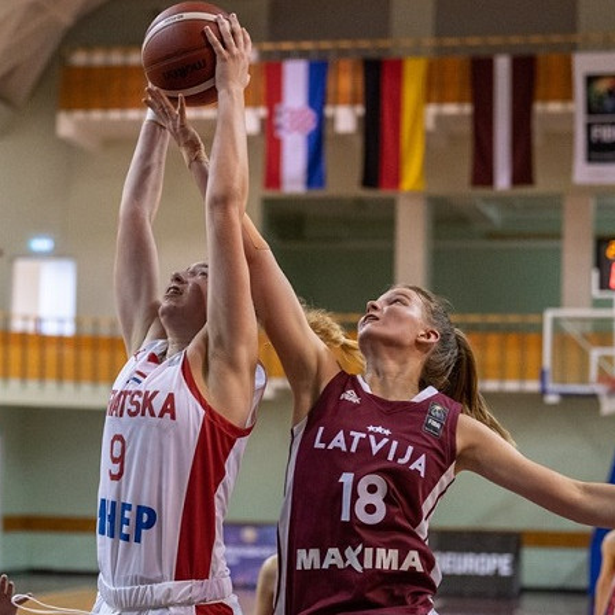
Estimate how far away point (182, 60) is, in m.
4.156
